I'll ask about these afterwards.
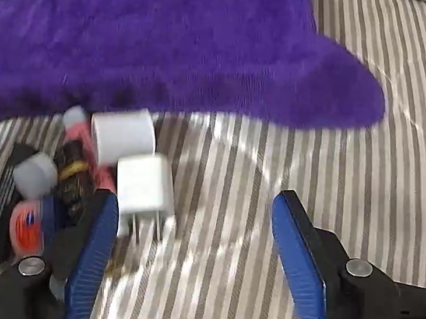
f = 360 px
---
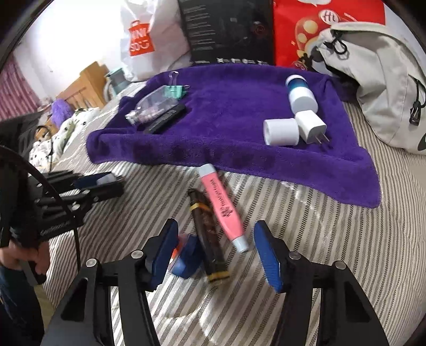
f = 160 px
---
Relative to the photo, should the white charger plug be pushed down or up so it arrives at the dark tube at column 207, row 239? down
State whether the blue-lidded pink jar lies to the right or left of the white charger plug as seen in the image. left
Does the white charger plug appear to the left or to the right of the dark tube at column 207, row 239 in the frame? right
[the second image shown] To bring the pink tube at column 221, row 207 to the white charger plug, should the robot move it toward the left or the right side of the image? right
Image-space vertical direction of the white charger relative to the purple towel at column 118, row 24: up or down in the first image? down
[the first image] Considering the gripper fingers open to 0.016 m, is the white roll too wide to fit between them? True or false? True.
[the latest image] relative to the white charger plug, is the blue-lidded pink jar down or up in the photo down
